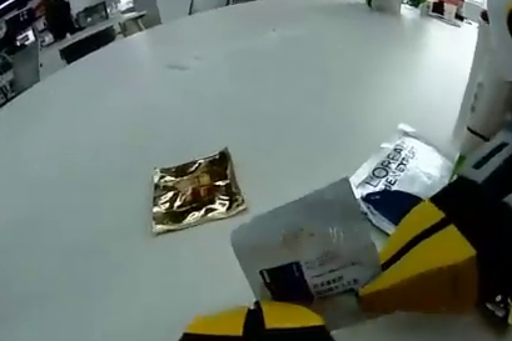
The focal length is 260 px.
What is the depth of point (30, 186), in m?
0.222
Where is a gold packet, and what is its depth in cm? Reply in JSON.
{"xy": [197, 191], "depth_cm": 18.6}
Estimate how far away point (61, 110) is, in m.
0.364
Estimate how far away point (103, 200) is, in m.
0.192
